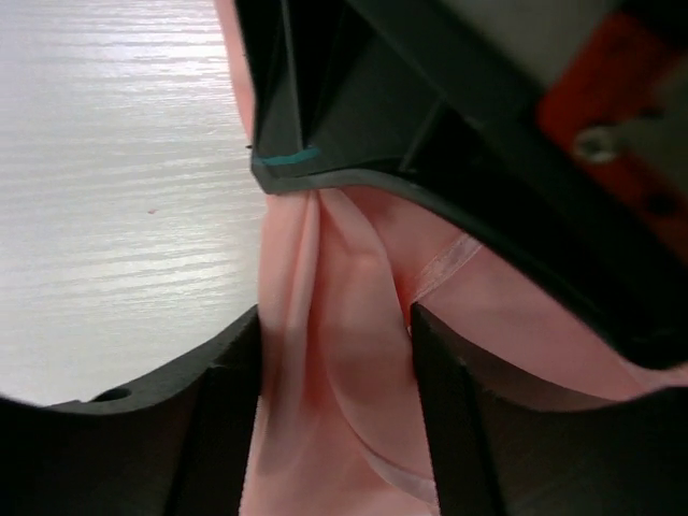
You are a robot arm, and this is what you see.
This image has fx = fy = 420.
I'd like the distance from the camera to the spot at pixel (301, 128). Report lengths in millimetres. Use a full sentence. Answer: The range from the camera to the spot at pixel (301, 128) is 97 millimetres.
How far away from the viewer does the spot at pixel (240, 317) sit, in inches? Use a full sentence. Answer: Looking through the camera, the spot at pixel (240, 317) is about 5.5 inches away.
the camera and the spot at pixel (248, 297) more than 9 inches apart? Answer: no
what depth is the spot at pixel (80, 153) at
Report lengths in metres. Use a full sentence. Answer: Looking through the camera, the spot at pixel (80, 153) is about 0.140 metres away.
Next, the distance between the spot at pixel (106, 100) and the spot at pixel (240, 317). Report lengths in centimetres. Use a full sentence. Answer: The spot at pixel (106, 100) and the spot at pixel (240, 317) sit about 8.4 centimetres from each other.
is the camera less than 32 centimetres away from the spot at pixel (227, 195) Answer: yes
